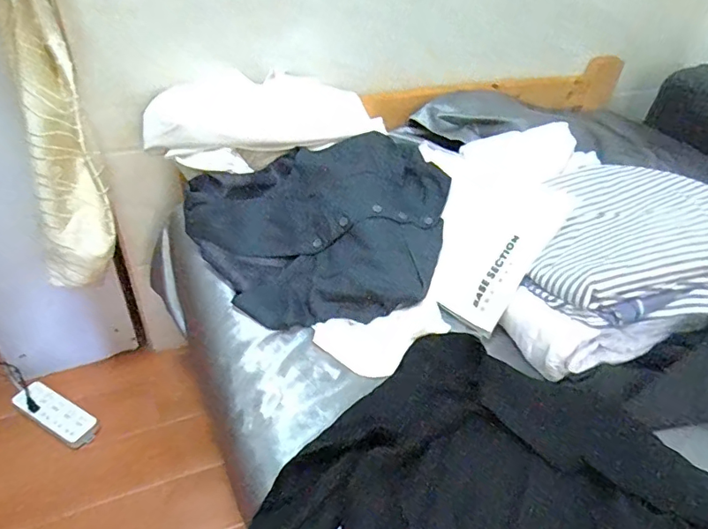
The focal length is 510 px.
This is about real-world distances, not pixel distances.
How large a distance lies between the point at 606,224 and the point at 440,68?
67.8cm

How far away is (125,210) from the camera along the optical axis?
1.177 m

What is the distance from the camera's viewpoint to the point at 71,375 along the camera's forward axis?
1.333 m

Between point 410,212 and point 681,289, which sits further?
point 410,212

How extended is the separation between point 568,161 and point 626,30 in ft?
2.286

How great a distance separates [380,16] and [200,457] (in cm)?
110.0

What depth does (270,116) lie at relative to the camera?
42.42 inches

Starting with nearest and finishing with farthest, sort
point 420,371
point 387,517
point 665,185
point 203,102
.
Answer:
point 387,517
point 420,371
point 665,185
point 203,102

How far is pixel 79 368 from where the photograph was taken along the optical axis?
1354mm

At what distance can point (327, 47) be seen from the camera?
1163mm

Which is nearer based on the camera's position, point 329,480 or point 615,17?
point 329,480

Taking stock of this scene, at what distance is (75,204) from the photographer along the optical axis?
998 mm

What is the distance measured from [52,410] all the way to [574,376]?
119.7 cm

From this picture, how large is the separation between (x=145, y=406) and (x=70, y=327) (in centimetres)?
33.3

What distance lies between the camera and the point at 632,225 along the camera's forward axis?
80.2 centimetres

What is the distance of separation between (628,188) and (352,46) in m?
0.682

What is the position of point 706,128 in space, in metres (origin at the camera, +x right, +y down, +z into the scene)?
(0.882, -0.341, 1.286)

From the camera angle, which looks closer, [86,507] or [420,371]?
[420,371]

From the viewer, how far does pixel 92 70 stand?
912 mm

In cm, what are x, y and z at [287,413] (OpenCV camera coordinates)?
(-9.0, 20.3, 67.9)

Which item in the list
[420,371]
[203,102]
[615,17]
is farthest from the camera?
[615,17]

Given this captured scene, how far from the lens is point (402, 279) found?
2.607ft

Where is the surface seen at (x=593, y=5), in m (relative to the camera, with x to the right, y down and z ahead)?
(0.638, -0.690, 1.369)
